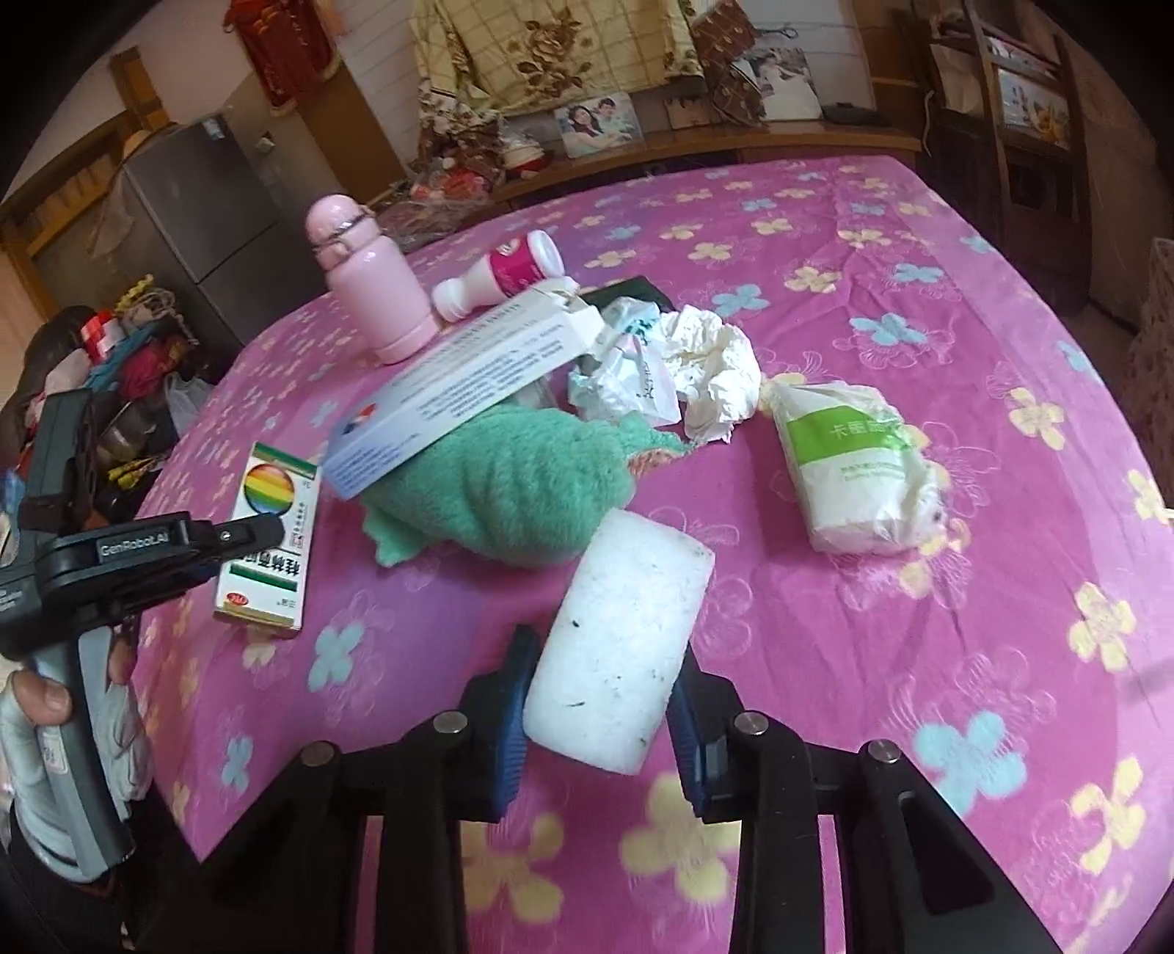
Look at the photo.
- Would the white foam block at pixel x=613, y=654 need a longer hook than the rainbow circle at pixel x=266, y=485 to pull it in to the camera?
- No.
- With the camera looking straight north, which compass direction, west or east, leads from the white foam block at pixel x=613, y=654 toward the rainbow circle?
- West.
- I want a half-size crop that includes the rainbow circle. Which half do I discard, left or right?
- Right.
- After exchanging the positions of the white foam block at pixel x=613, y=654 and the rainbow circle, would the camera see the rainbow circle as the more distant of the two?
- No.
